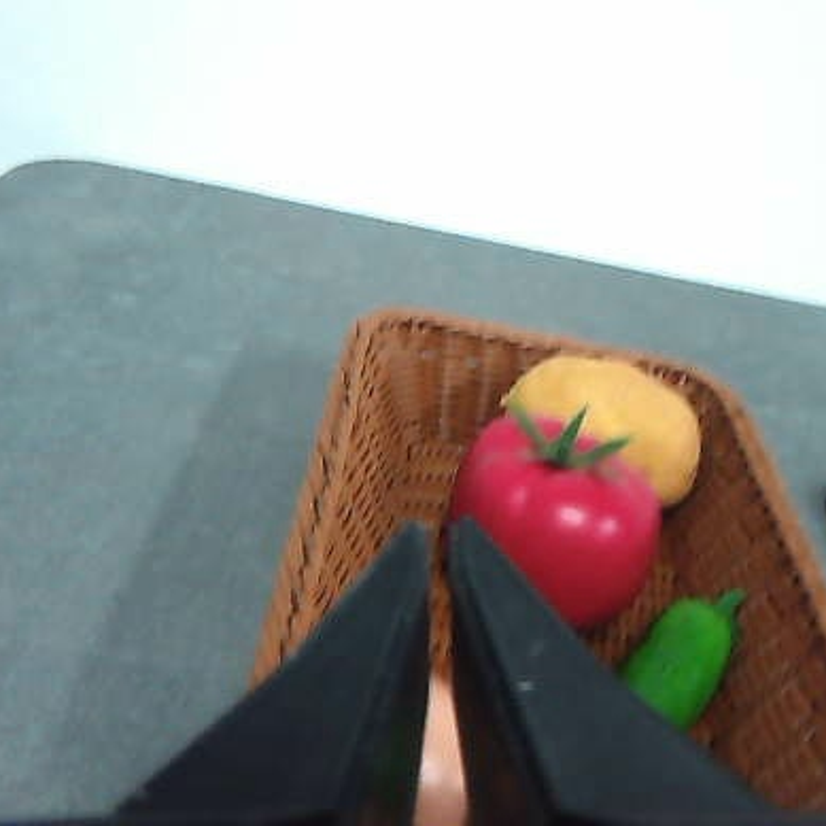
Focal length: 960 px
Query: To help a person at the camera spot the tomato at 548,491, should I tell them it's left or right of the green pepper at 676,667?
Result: Left
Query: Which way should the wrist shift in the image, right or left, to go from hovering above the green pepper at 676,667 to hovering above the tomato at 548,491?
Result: Left
